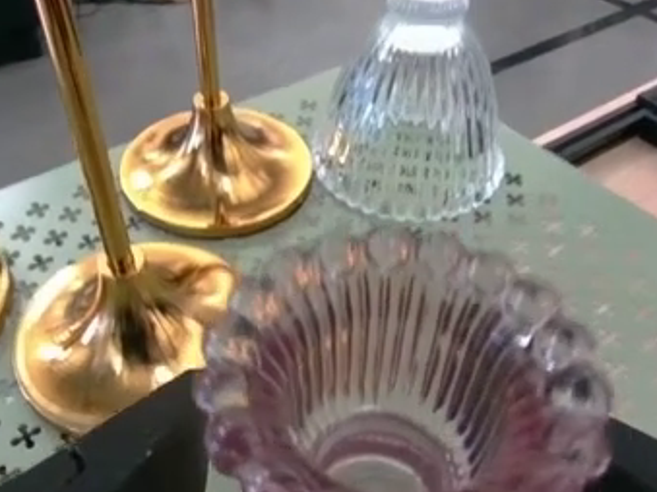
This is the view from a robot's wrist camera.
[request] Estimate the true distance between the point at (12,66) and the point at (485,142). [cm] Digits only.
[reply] 240.0
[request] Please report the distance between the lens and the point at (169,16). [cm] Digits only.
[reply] 254.7
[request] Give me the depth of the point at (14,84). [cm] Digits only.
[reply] 213.4
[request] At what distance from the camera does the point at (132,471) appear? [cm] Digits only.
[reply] 6.6
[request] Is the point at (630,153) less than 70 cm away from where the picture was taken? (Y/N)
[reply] Y.
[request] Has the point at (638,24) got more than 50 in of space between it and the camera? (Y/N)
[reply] Y.
